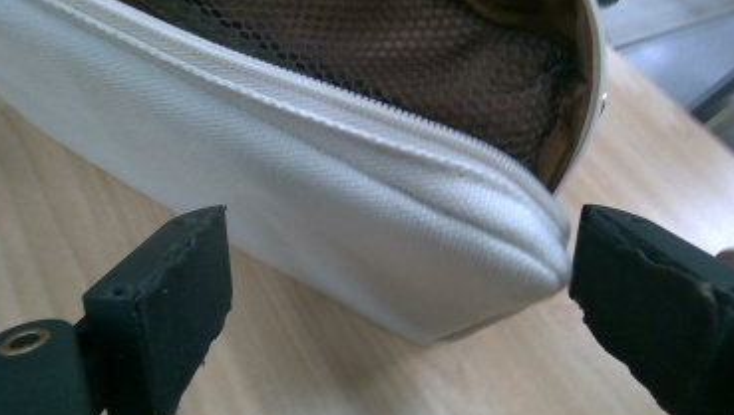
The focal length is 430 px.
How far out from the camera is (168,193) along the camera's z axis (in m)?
0.146

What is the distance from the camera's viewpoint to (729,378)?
65mm

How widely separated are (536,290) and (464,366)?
0.095 meters

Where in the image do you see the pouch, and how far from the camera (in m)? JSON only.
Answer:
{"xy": [343, 173], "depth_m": 0.087}

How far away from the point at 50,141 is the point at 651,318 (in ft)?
0.682

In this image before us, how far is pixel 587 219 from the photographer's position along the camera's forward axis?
87 millimetres

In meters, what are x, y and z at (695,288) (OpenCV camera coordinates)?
(0.050, 0.012, 0.065)

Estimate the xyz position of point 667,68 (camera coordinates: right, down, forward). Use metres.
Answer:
(1.147, -0.532, 1.638)

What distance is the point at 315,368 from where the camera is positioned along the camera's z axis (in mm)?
149

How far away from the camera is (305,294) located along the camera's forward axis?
6.39 inches

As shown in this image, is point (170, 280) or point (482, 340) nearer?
point (170, 280)

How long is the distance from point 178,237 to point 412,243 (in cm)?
4.3

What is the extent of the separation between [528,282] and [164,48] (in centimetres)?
8.0

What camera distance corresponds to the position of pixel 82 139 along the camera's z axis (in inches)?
5.77

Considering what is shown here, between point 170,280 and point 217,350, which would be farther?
point 217,350

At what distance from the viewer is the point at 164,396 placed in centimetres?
6.8

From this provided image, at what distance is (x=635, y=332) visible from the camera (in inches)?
3.01

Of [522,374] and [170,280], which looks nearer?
[170,280]
